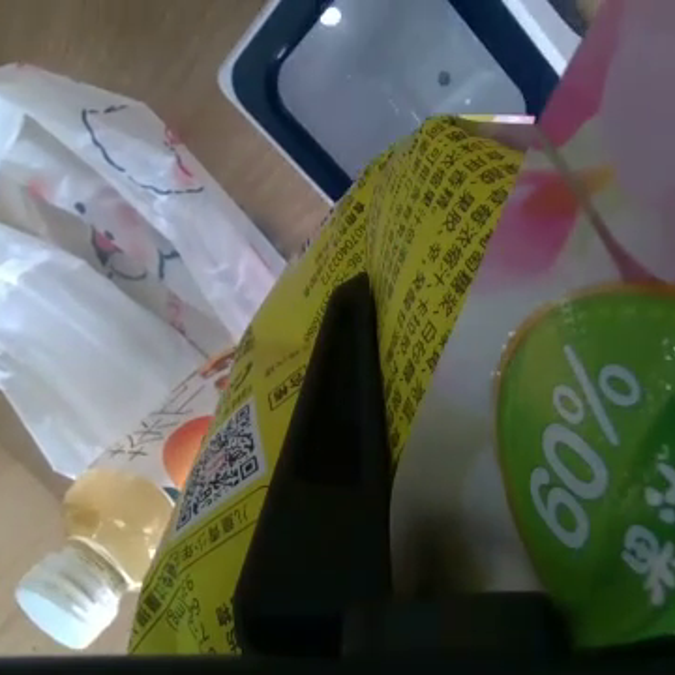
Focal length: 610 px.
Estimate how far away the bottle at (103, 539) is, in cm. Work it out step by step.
Actual size ≈ 13.2 cm
Edges: (52, 636), (190, 376)
Size in the image = √((190 − 52)² + (636 − 376)²) = 294 px
Distance = focal length × actual size / size in the image = 610 × 13.2 / 294 = 27.4 cm
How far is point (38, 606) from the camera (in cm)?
23.8
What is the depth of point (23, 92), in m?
0.234
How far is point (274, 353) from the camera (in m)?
0.118
